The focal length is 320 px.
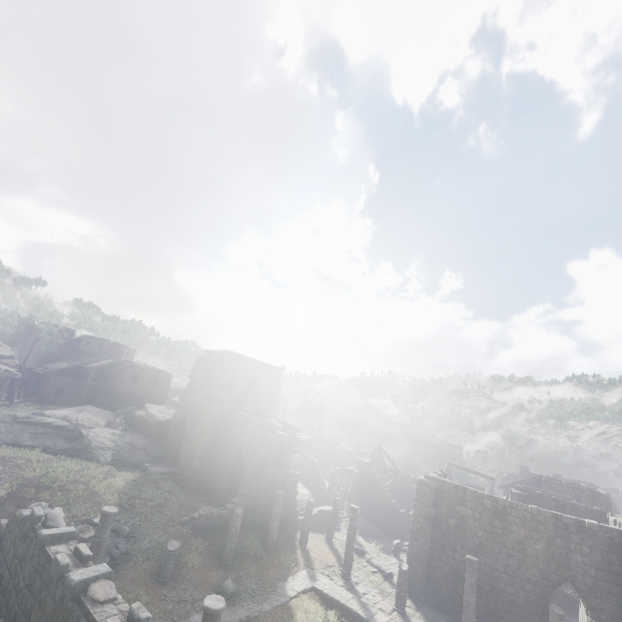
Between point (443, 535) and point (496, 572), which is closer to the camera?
point (496, 572)

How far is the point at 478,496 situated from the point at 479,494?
13 centimetres

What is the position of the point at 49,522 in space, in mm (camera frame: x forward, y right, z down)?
(9258, -7584, 6207)

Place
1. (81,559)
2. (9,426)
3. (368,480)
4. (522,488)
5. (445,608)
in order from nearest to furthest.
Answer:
1. (81,559)
2. (445,608)
3. (9,426)
4. (522,488)
5. (368,480)

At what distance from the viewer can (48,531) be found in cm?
866

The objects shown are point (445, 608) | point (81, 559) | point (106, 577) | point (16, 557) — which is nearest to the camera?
point (106, 577)

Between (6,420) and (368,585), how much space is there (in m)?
26.2

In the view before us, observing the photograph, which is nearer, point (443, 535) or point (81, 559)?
point (81, 559)

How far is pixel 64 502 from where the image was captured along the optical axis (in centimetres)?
1621

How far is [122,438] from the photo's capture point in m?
26.0

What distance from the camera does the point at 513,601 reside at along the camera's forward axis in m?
16.6

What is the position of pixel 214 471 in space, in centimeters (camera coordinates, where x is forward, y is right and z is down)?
(2423, -737, 1242)

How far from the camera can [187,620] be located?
1274 cm

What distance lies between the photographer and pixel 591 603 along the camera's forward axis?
15.1 metres

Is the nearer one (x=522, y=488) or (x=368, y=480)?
(x=522, y=488)

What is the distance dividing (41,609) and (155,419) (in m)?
21.4

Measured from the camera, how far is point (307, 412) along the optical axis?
6476 centimetres

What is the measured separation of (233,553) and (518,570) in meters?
15.4

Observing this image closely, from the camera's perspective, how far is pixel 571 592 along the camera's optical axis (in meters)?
21.9

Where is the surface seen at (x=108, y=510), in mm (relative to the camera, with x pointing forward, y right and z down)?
(12455, -7916, 7895)

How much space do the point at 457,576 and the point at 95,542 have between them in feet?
62.7

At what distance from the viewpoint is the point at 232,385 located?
86.2ft

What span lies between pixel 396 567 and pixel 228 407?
16.9m
